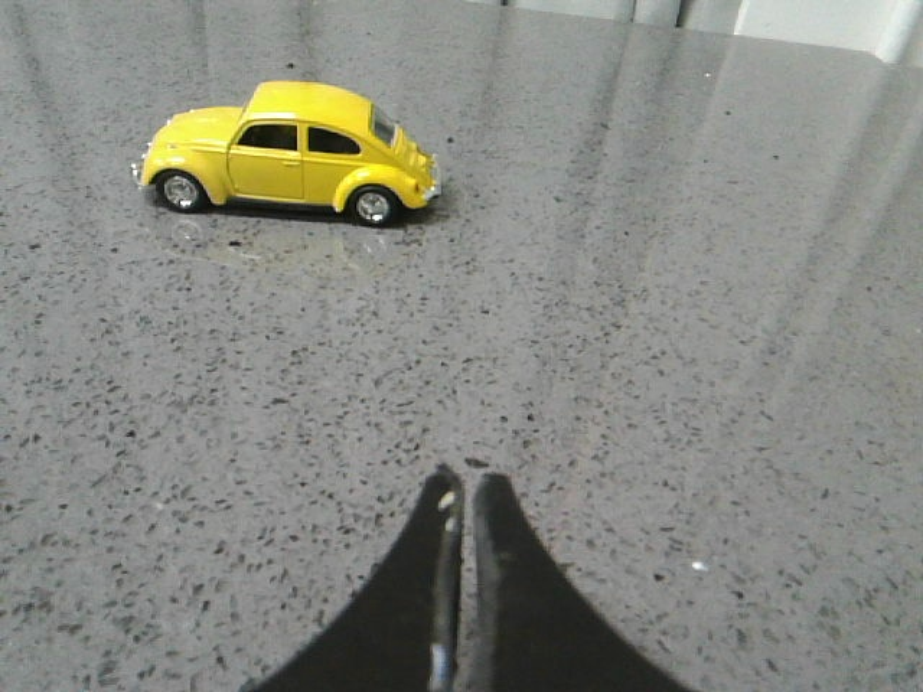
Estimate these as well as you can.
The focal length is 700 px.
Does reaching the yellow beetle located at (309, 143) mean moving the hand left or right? Left
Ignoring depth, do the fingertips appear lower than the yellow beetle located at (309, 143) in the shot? Yes
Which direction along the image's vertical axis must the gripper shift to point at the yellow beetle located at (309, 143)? Up
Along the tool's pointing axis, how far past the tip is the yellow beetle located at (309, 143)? About 6.4 inches
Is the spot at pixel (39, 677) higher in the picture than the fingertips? No
